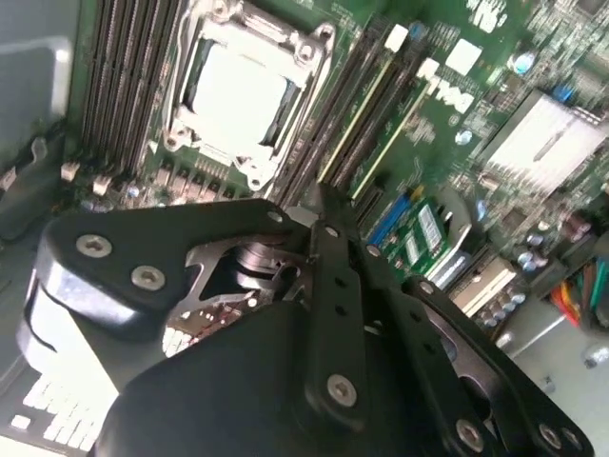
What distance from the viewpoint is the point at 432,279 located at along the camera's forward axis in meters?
0.18

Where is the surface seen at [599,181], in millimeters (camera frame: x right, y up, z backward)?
(172, 26, -217)

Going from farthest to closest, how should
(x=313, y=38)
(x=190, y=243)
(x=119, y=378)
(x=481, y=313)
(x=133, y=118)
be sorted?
(x=481, y=313) > (x=133, y=118) > (x=313, y=38) > (x=190, y=243) > (x=119, y=378)

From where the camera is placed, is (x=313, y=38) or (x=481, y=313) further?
(x=481, y=313)

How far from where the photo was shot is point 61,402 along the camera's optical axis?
0.20 meters

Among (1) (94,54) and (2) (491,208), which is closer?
(1) (94,54)

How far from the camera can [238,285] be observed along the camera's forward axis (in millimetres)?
110

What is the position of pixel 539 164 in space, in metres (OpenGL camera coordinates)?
(0.128, 0.033, -0.203)

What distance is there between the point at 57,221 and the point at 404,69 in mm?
170

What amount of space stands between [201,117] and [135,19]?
0.06 meters

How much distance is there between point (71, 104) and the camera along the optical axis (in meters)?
0.22

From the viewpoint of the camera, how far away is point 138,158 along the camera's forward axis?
23.6 centimetres

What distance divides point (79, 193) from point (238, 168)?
117mm

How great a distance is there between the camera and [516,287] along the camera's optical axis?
0.26 metres

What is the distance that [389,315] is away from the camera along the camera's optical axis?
9.7 centimetres

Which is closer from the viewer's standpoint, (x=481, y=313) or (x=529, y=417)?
(x=529, y=417)

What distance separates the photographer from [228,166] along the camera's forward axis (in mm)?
233

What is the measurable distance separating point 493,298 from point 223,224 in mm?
237

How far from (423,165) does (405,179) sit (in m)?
0.01

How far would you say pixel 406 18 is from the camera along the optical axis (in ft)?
0.59

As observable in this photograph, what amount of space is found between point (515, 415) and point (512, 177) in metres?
0.17

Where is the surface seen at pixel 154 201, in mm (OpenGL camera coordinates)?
(-100, 16, -252)

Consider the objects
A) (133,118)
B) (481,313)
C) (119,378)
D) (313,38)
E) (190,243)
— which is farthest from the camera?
(481,313)
